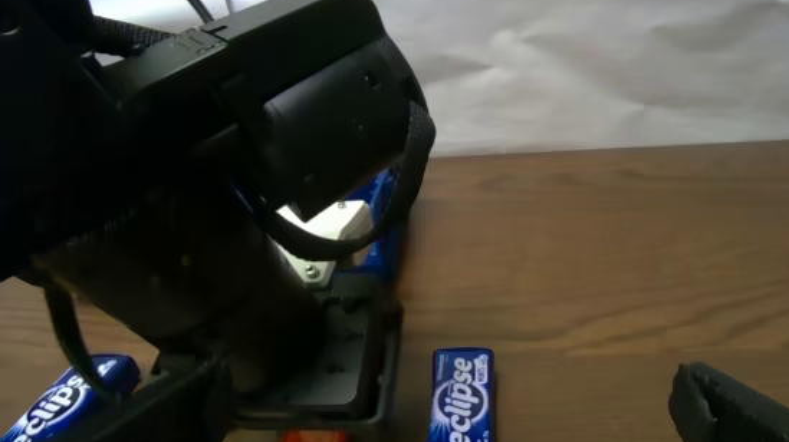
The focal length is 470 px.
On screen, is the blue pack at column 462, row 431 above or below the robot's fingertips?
Below.
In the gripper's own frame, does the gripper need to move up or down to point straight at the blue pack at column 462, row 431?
Down.
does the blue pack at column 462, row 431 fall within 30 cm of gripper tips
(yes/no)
Yes.
